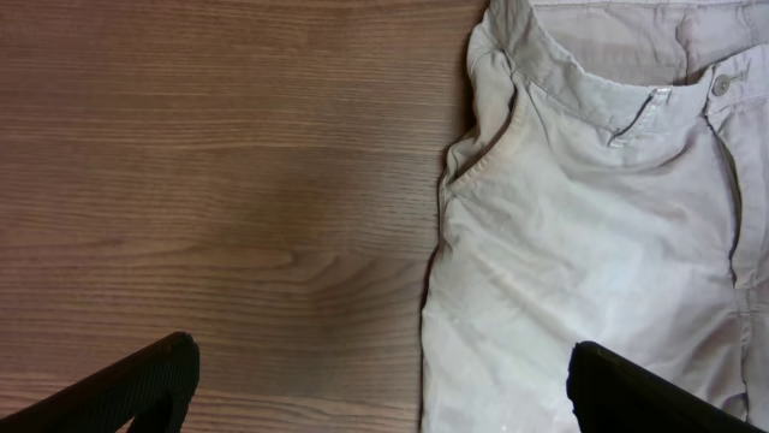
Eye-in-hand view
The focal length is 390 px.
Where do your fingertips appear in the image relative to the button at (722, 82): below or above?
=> below
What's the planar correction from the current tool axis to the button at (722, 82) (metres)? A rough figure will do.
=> right: 0.29 metres / up: 0.03 metres
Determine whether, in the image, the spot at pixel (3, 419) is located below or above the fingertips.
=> below
